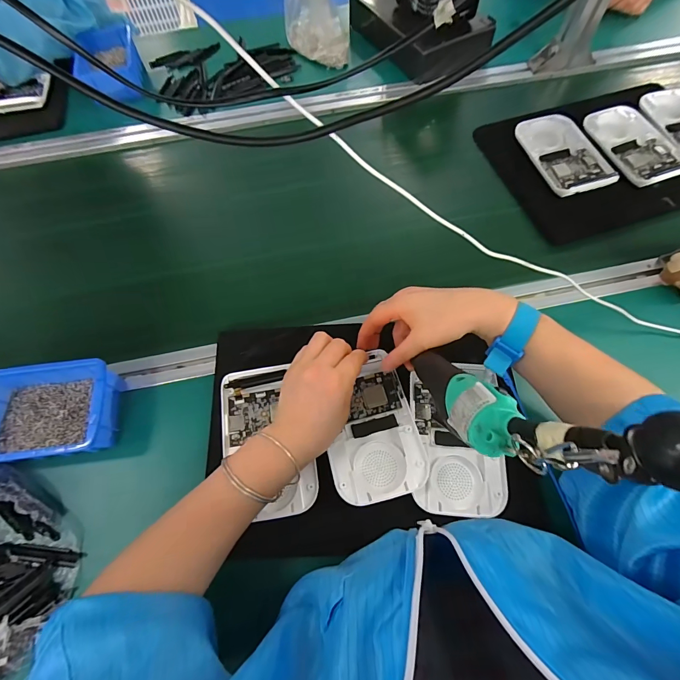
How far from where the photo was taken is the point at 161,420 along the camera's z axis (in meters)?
0.440

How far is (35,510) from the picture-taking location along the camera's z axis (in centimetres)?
36.9

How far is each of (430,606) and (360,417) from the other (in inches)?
7.09

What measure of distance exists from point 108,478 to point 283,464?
0.228 m

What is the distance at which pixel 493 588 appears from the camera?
0.742ft

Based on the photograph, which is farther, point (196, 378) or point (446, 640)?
point (196, 378)

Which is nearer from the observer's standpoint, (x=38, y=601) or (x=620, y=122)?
(x=38, y=601)

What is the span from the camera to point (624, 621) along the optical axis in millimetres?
206

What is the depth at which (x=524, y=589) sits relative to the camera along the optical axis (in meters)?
0.236

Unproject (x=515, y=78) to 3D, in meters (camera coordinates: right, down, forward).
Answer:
(0.316, -0.471, 0.648)

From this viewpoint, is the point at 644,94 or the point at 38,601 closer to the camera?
the point at 38,601

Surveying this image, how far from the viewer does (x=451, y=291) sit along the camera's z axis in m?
0.346

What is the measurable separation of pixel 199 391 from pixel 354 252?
1.397ft

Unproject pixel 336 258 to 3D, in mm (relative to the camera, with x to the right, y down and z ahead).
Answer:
(-6, -173, 759)

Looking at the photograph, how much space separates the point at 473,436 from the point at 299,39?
31.17 inches

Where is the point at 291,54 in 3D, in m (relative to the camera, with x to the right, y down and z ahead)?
(-0.094, -0.556, 0.700)

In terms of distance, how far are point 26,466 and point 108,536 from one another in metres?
0.123

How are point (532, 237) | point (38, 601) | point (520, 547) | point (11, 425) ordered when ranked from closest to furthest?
point (520, 547) < point (38, 601) < point (11, 425) < point (532, 237)

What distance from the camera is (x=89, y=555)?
0.374 m

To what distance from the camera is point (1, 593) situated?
35.3 cm

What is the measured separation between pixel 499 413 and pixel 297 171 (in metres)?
0.650

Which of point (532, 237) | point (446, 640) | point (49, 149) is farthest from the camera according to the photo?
point (49, 149)

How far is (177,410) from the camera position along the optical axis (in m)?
0.453
